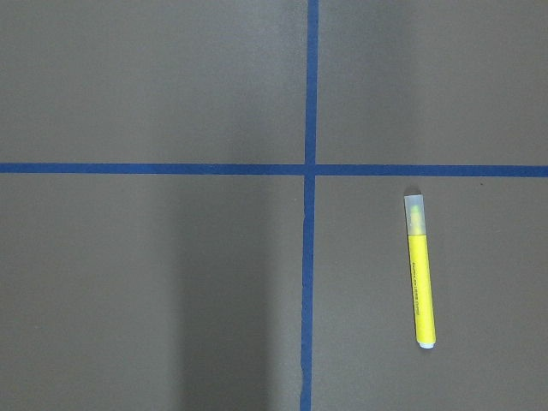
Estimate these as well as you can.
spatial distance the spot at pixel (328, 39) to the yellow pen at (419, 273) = 22.9 cm
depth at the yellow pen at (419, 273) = 34.6 cm
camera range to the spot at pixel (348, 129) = 36.6 cm
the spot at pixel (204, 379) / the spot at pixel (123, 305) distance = 10.5 cm
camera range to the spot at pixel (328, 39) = 37.0 cm
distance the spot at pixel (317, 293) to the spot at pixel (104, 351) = 21.3 cm
